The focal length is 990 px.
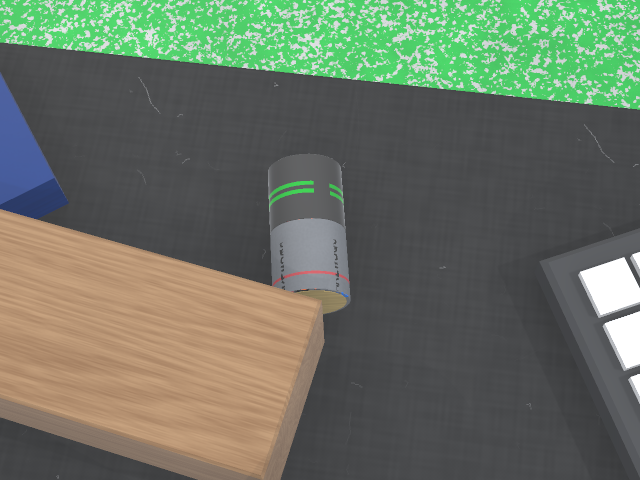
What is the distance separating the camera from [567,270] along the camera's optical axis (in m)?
0.333

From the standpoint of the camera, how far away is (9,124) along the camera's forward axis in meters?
0.353

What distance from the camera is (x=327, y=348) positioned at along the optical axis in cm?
33.8

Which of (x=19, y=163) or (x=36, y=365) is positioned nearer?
(x=36, y=365)

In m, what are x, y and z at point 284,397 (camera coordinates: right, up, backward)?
(-0.010, -0.046, -0.288)

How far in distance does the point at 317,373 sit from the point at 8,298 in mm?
103

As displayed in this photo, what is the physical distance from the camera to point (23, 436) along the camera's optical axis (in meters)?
0.328

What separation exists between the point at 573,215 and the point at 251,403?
142 mm

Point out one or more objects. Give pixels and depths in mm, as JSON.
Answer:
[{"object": "battery", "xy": [309, 229], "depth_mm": 328}]

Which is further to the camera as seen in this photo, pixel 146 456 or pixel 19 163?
pixel 19 163

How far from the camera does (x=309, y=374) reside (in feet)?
1.052

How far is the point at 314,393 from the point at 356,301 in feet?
0.117

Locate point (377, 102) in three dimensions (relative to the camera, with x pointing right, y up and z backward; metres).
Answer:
(0.022, 0.052, -0.377)

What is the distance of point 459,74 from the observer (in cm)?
115.7

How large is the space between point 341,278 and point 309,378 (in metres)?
0.034

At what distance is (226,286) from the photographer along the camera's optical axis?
11.88 inches

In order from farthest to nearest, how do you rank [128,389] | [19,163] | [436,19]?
1. [436,19]
2. [19,163]
3. [128,389]

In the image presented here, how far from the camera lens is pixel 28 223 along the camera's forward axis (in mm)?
312
